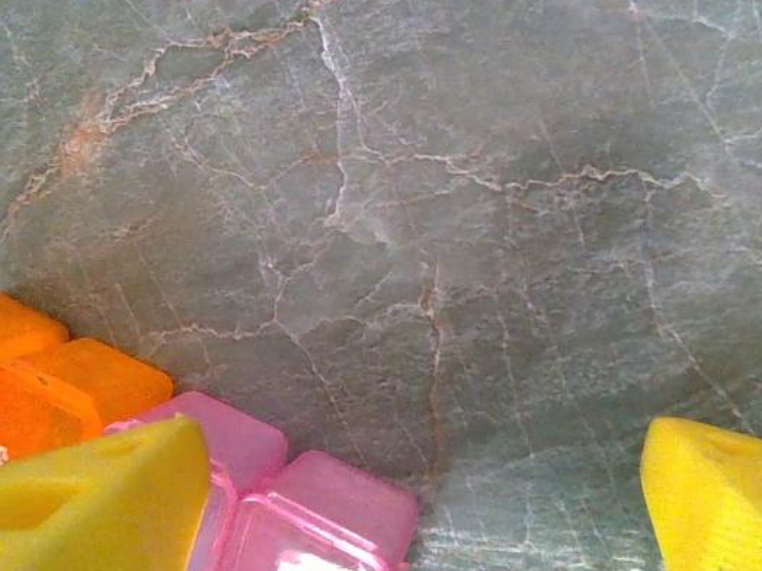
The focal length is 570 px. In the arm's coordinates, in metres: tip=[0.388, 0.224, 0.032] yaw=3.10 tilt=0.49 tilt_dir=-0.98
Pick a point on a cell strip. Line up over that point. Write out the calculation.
Cell strip: at (323, 520)
Going straight down, the gripper lands at: (446, 415)
Gap right in the picture ≈ -0.015 m
Gap up in the picture ≈ -0.013 m
Picture right, in the arm's axes = (cos(yaw), sin(yaw)) = (cos(3.10), sin(3.10)) = (-0.999, 0.042)
Picture up, in the arm's axes = (-sin(yaw), cos(yaw)) = (-0.042, -0.999)
Move = gap right × picture right + gap up × picture up = -0.015 × (-0.999, 0.042) + (-0.013) × (-0.042, -0.999) = (0.016, 0.012) m
Target = tip + move = (0.388, 0.224) + (0.016, 0.012) = (0.404, 0.236) m
Length of the move = √(0.016² + 0.012²) = 0.02000 m
Lined up before moving (within 0.02 m)? 0.02000 ≥ 0.02, so no
